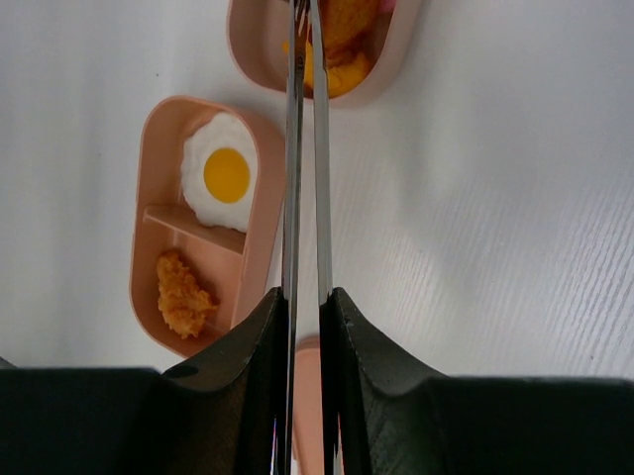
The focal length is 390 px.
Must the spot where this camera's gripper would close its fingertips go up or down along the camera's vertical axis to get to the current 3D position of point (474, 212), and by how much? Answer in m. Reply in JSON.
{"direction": "up", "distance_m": 0.037}

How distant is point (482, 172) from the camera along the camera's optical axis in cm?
22.3

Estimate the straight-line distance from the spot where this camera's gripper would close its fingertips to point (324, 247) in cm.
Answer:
12.5

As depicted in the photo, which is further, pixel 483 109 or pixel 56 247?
pixel 56 247

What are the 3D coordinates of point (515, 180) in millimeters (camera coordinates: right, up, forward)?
(112, 34, 217)

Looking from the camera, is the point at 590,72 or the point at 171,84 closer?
the point at 590,72

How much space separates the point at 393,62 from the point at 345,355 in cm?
18.1

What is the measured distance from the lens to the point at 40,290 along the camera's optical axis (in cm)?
43.5

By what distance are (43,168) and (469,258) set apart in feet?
1.352

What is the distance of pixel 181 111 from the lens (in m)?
0.273

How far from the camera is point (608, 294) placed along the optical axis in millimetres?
208

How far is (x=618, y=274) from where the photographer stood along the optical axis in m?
0.204

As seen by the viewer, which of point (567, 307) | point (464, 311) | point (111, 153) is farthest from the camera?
point (111, 153)

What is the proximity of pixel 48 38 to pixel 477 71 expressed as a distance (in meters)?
0.376

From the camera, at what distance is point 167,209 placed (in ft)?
1.003

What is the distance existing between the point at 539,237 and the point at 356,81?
13.7 centimetres

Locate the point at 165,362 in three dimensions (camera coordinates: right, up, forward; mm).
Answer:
(-144, -117, 369)

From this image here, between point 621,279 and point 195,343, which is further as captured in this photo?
point 195,343

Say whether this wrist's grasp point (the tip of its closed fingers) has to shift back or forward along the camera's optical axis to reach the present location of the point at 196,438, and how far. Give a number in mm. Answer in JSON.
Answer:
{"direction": "back", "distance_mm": 118}

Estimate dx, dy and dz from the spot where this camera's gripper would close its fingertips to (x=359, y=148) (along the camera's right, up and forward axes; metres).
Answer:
(0.031, 0.080, 0.102)

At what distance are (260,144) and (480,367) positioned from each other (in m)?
0.197

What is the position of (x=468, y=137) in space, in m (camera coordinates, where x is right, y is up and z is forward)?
(0.087, 0.060, 0.223)

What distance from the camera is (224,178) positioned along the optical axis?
0.928 ft

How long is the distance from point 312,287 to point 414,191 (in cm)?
10.1

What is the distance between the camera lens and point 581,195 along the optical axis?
0.671 feet

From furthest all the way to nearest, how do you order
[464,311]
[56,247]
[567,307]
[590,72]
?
[56,247], [464,311], [567,307], [590,72]

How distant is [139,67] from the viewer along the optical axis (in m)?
0.315
